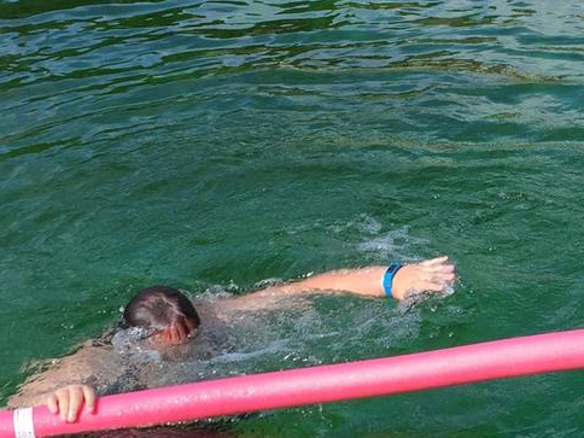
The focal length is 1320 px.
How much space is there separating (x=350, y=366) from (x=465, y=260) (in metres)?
1.96

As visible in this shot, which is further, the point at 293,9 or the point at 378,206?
the point at 293,9

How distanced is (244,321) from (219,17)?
4.32 meters

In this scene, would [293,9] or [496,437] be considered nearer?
[496,437]

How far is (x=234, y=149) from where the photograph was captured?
7.25 metres

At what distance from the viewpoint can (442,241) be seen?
19.9 feet

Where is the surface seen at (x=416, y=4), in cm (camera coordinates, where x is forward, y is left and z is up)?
(930, -88, 153)

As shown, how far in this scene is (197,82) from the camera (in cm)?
821

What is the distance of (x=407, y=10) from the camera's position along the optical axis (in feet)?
30.2

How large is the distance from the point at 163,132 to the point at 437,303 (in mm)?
2570

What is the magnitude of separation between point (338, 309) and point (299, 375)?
1.63m

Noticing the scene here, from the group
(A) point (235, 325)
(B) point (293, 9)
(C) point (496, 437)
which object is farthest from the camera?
(B) point (293, 9)

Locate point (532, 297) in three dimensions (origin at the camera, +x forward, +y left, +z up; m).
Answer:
(5.47, -1.01, -0.33)

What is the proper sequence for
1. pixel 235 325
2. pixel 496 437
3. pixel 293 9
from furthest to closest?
1. pixel 293 9
2. pixel 235 325
3. pixel 496 437

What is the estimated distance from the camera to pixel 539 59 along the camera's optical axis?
311 inches

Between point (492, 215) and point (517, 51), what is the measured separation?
222cm

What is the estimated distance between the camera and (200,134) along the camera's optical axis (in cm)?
748

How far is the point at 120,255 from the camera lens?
6.31 meters

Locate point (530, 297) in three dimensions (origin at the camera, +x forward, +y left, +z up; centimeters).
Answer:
(548, -100, -33)

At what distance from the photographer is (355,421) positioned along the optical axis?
4.87m

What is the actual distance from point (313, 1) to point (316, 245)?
385cm

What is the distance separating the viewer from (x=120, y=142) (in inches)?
294
